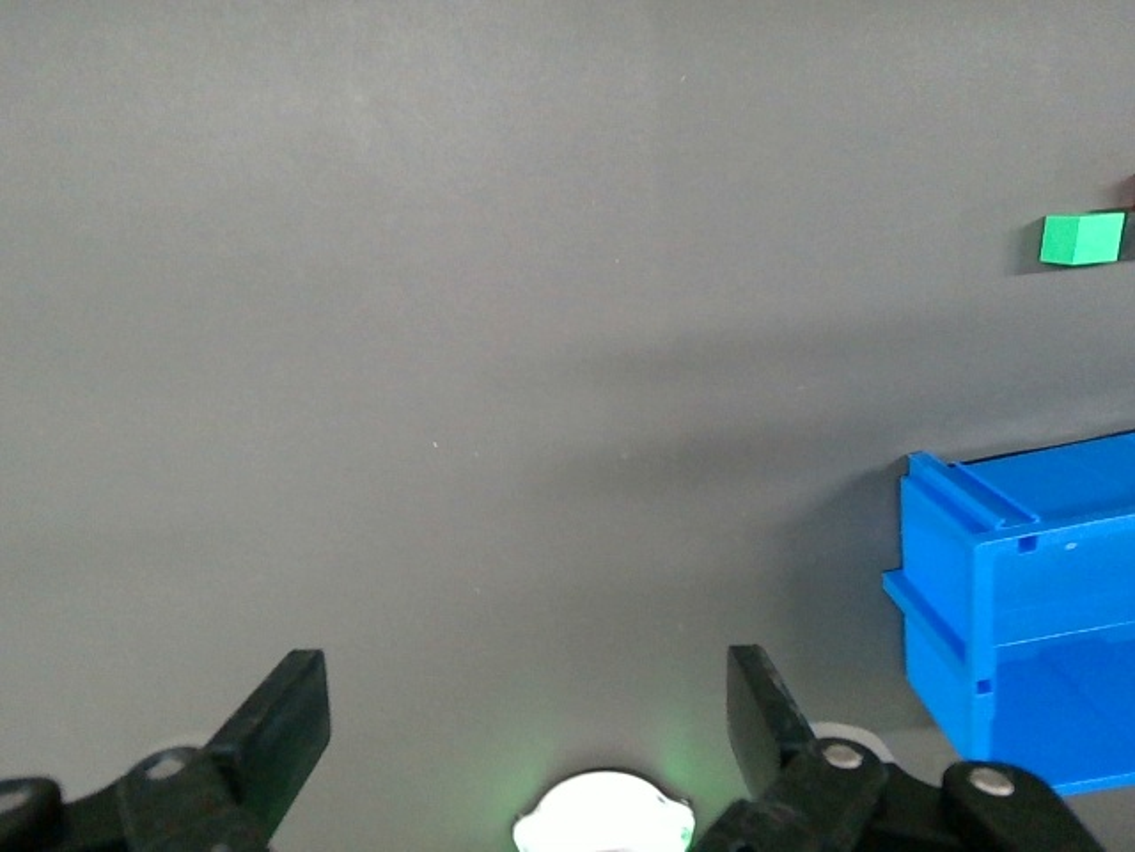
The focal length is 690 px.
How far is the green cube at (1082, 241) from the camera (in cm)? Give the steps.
Physical size ~ 3.7 cm
Endpoints: (1082, 213), (1082, 265)
Size in pixels = 265 - 213 = 52 px
Depth = focal length * physical size / size in pixels = 690 * 3.7 / 52 = 49.1 cm
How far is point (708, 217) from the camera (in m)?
0.524
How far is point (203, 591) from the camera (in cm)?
62.8
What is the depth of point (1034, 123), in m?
0.506
